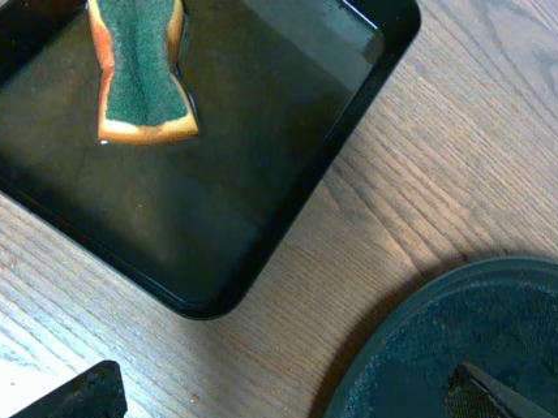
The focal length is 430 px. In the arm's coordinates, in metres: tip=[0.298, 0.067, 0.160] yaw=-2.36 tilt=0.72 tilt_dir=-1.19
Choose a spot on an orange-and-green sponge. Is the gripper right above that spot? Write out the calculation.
Orange-and-green sponge: at (140, 70)
Going straight down, the gripper lands at: (192, 344)
Error right in the picture ≈ -0.041 m
Error up in the picture ≈ 0.152 m
Picture right, in the arm's axes = (cos(yaw), sin(yaw)) = (cos(-2.36), sin(-2.36)) = (-0.710, -0.704)
Picture up, in the arm's axes = (-sin(yaw), cos(yaw)) = (0.704, -0.710)
Move = error right × picture right + error up × picture up = -0.041 × (-0.710, -0.704) + 0.152 × (0.704, -0.710) = (0.136, -0.079) m
New position = tip + move = (0.298, 0.067) + (0.136, -0.079) = (0.434, -0.012) m
Distance to move = √(0.136² + (-0.079)²) = 0.157 m
Lined up (within 0.02 m)? 0.157 ≥ 0.02, so no
